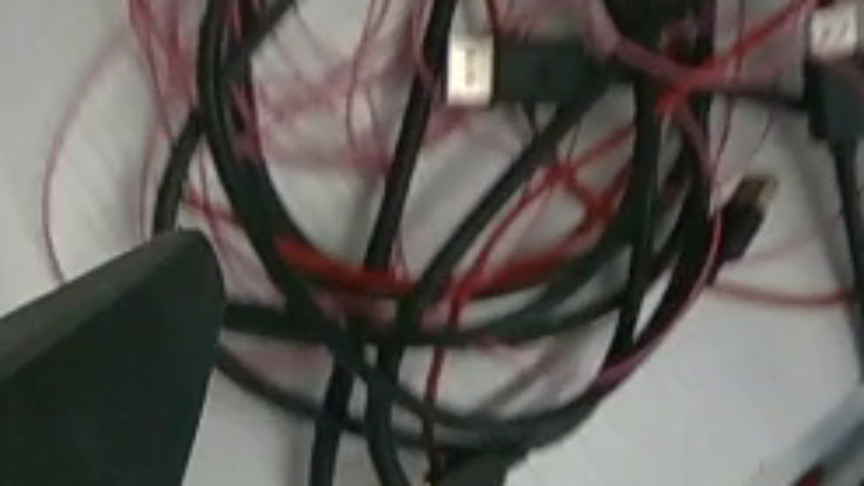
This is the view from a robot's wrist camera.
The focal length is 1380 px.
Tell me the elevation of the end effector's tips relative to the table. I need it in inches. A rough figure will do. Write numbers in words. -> nine inches
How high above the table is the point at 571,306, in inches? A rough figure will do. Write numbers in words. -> zero inches
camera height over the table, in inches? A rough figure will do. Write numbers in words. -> fourteen inches
